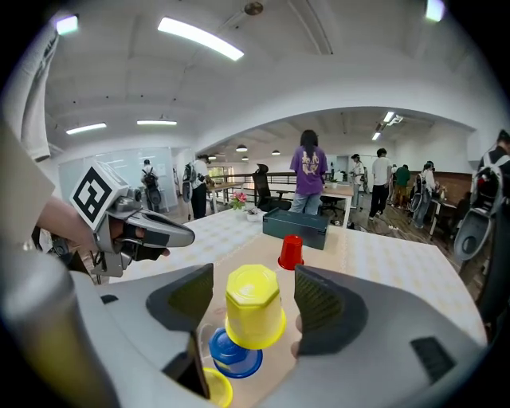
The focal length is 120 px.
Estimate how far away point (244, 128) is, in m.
2.606
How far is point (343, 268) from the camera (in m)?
0.266
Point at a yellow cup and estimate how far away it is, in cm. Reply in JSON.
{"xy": [250, 287], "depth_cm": 9.1}
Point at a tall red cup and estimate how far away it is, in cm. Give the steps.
Pixel: (291, 256)
Opposite edges: (281, 252), (301, 252)
Size in the image = 301 - 281 = 20 px
Physical size ≈ 5.1 cm
Distance from the camera = focal length * physical size / size in the image = 120 * 5.1 / 20 = 30.6 cm
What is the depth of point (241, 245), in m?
0.414
